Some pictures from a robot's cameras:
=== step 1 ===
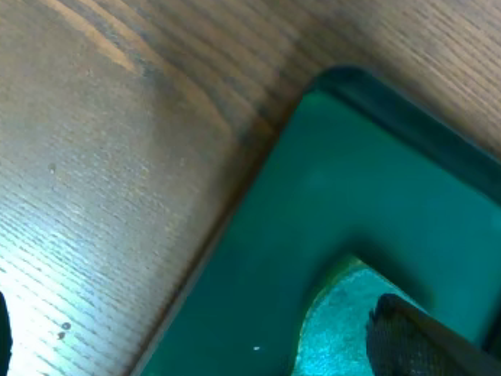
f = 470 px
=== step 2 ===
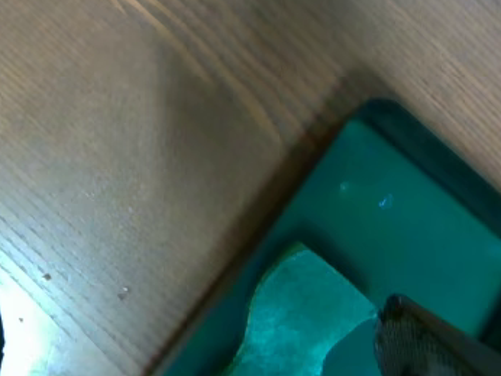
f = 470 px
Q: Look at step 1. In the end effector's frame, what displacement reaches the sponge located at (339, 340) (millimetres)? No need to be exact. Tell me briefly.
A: Roughly 79 millimeters to the right, 125 millimeters down and 107 millimeters forward.
